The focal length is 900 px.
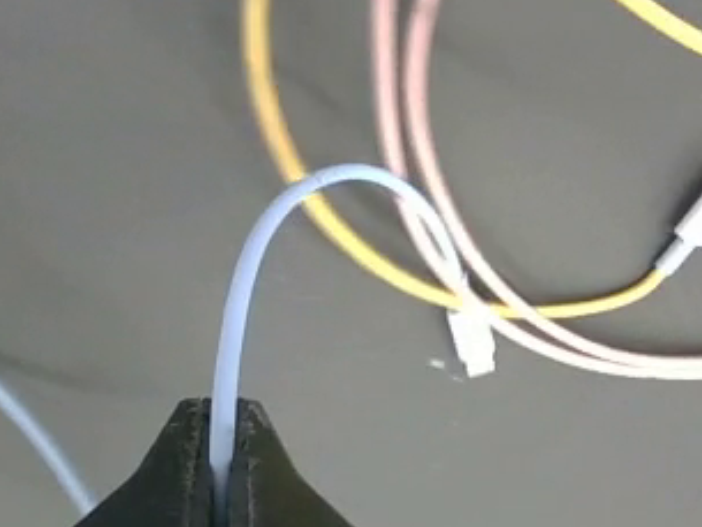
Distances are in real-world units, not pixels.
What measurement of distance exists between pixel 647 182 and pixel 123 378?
138mm

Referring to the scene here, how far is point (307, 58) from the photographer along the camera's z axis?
20.8 centimetres

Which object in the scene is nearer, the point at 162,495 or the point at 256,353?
the point at 162,495

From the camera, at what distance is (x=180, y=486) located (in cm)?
10.1

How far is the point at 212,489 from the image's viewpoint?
10.3cm

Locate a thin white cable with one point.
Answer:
(252,249)

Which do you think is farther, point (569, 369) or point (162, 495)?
point (569, 369)

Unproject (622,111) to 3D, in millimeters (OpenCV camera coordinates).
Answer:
(61, -34, 216)

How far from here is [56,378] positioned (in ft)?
0.757

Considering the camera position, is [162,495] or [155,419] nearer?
[162,495]

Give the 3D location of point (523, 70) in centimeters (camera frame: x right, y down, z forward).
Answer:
(3.8, -4.3, 21.2)

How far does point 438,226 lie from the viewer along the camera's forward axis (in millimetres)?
218

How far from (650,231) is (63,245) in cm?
14.2

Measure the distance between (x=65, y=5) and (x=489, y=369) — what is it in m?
0.136

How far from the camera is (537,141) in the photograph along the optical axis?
0.713ft

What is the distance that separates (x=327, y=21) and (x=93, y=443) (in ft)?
0.413

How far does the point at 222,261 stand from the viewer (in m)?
0.223

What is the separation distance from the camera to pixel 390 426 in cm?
24.0
